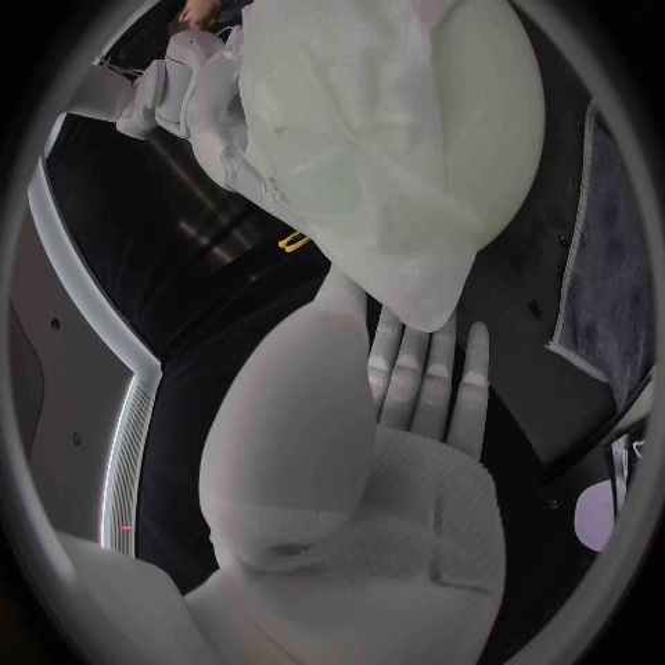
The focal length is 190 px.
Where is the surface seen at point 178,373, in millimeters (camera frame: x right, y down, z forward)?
(-1025, 202, 959)

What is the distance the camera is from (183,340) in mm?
1092

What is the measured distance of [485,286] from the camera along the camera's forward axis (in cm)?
16.2

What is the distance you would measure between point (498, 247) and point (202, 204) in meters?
1.126

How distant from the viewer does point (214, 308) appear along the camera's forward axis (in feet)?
3.516

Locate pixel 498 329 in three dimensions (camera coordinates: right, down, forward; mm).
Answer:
(179, -5, 164)

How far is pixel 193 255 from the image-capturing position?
848mm

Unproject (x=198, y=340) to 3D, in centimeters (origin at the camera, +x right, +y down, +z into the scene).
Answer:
(-89.3, 3.0, 103.6)

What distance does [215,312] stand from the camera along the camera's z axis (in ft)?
3.578

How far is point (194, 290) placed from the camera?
95.3cm

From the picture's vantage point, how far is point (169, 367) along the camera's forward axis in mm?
1033

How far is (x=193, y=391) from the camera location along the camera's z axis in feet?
2.703

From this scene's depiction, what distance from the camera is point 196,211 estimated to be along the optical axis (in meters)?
0.734
